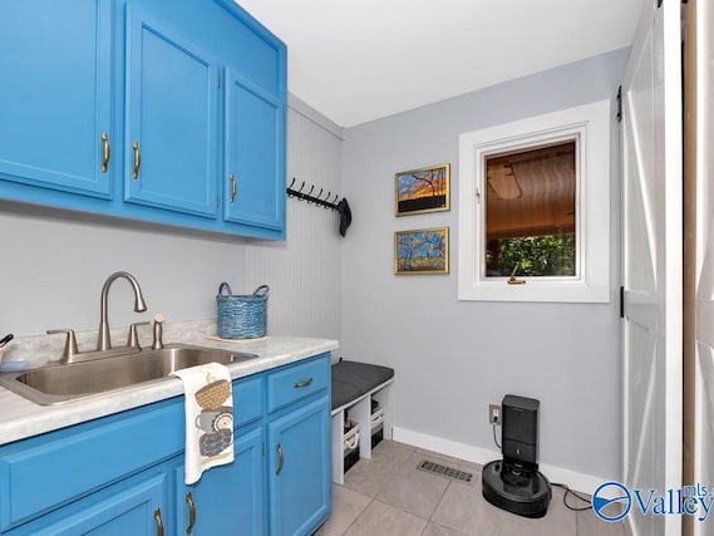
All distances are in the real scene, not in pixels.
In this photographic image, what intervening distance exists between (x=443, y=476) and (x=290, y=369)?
139cm

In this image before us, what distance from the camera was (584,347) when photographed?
2.09 m

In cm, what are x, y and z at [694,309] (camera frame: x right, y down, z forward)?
(95, 12, 102)

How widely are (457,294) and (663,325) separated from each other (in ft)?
4.54

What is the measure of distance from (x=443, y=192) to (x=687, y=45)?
1494mm

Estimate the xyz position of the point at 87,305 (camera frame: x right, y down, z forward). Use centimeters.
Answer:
(-111, 15, 138)

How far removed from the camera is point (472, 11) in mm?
1731

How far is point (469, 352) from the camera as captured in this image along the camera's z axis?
2.41m

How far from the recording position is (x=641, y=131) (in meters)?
1.44

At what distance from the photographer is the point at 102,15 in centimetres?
114

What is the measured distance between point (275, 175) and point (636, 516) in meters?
2.25

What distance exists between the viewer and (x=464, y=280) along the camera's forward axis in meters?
2.43

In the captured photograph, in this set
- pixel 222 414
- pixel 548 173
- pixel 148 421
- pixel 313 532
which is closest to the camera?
pixel 148 421

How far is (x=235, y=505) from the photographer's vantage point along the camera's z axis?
1.21m

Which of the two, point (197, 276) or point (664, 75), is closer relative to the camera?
point (664, 75)

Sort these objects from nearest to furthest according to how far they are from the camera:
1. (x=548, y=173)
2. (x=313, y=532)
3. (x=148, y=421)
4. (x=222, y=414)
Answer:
1. (x=148, y=421)
2. (x=222, y=414)
3. (x=313, y=532)
4. (x=548, y=173)

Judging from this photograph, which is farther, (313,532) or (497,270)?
(497,270)

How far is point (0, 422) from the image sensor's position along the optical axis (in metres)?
0.70

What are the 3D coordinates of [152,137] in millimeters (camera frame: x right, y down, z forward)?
(-781, -496, 1292)

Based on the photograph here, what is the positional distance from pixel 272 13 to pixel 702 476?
238 centimetres

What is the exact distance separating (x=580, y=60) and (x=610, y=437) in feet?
7.18

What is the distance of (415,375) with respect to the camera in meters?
2.60

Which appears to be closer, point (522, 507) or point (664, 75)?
point (664, 75)
